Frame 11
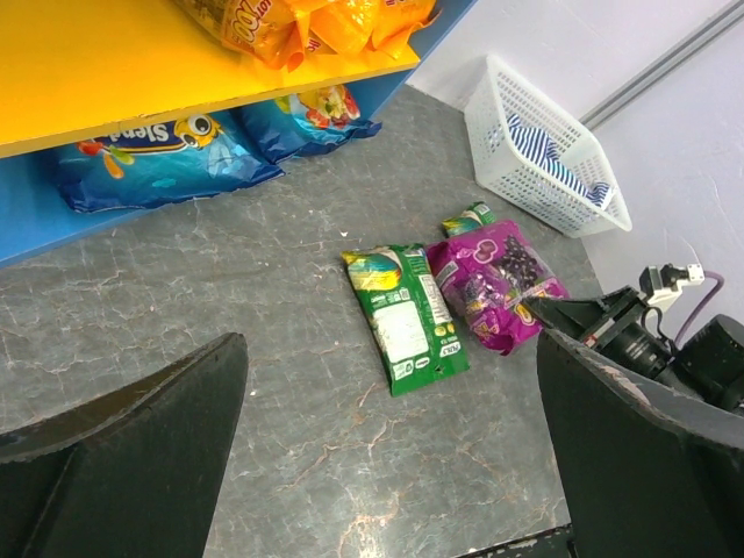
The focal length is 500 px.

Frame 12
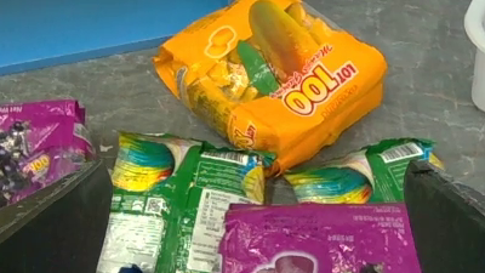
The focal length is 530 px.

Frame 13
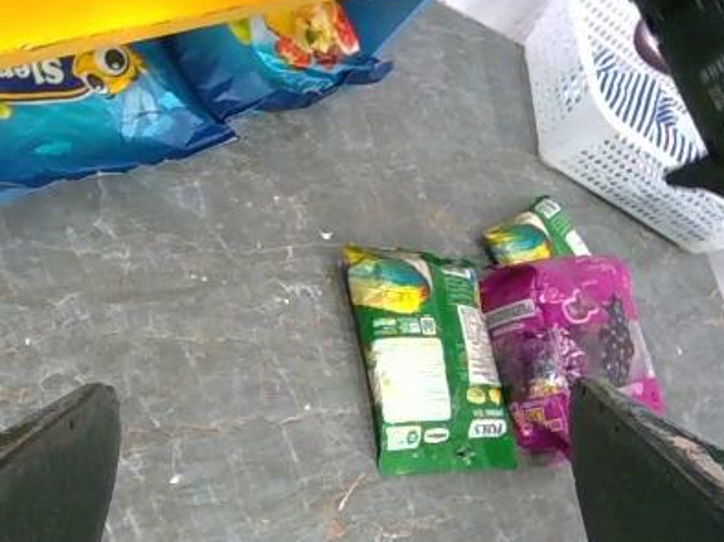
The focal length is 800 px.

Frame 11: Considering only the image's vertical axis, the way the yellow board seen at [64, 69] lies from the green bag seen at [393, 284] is up.
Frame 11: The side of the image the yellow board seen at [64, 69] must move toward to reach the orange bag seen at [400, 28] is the right.
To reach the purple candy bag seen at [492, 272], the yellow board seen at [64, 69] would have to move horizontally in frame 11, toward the right.
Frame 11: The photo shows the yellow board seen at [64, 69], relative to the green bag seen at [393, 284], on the left.
